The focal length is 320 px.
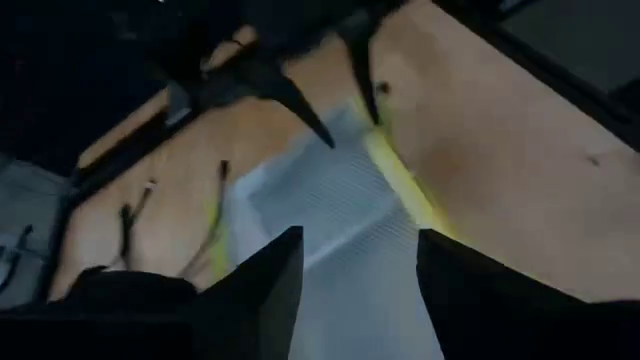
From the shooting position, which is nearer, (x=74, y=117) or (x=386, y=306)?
(x=386, y=306)

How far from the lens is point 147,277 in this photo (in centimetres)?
31.8

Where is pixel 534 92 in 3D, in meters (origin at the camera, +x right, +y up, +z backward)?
(0.193, 0.082, -0.291)

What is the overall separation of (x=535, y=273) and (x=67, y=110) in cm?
140.3

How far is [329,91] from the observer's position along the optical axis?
0.430 m

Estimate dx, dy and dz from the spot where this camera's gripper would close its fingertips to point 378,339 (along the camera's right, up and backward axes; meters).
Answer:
(0.034, -0.105, -0.145)

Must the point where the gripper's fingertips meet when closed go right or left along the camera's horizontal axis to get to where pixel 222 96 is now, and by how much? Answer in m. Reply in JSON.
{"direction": "left", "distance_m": 0.088}

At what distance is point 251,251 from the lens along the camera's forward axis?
1.197ft

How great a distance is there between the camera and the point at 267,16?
8.98 inches

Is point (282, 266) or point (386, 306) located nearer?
point (282, 266)

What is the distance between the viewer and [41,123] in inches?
44.95

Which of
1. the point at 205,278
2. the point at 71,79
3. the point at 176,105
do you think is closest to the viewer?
the point at 205,278

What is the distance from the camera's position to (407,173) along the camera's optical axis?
314mm

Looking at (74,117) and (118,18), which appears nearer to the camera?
(118,18)

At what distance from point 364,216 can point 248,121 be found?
26.5 cm

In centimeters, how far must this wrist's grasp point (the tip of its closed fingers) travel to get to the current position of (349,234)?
20.6

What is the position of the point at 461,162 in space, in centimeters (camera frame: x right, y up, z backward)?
(12.6, 1.9, -29.3)

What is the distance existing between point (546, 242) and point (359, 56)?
0.195m

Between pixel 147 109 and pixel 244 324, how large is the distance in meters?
0.719

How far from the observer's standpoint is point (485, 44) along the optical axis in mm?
347

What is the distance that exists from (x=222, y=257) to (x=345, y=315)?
174mm

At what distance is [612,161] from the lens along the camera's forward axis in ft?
0.770

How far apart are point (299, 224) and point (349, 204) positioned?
6.0 centimetres

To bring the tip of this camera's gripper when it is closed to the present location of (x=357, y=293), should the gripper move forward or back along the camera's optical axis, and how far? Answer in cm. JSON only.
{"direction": "forward", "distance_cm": 17.1}

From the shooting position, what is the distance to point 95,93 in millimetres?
1086

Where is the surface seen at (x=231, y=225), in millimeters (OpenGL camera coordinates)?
(-112, -52, -400)

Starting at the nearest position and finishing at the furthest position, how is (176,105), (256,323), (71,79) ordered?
(256,323) < (176,105) < (71,79)
